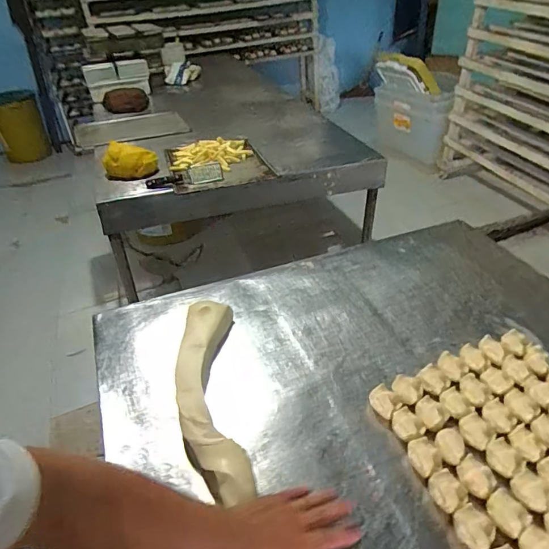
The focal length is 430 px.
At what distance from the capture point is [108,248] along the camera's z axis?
2738 millimetres

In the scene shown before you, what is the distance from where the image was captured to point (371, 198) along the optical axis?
1.702m

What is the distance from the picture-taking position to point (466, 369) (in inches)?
29.98

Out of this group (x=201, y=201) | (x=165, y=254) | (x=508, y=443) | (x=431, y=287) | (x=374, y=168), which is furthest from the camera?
(x=165, y=254)

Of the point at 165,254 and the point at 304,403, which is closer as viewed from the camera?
the point at 304,403

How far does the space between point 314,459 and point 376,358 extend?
0.244m

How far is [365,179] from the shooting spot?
62.77 inches

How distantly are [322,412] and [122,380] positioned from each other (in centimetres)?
36.2

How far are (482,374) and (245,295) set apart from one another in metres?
0.484

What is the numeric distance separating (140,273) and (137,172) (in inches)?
53.28

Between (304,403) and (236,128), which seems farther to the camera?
(236,128)

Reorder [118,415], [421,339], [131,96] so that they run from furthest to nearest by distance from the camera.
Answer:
[131,96] > [421,339] > [118,415]

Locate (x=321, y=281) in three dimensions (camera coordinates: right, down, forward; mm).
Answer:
(109, 16, 1003)

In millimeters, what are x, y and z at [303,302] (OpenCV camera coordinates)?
(62, 61, 946)

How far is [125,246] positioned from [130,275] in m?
0.186

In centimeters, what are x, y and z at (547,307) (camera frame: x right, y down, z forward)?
(56.4, 6.9, 89.9)

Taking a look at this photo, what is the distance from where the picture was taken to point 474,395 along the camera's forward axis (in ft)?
2.356

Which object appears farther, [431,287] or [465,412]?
[431,287]

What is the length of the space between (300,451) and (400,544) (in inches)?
7.13

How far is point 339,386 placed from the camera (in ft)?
2.546

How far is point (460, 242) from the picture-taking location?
1.100 meters

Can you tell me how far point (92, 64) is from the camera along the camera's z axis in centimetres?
250.0

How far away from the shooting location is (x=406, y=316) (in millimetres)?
904
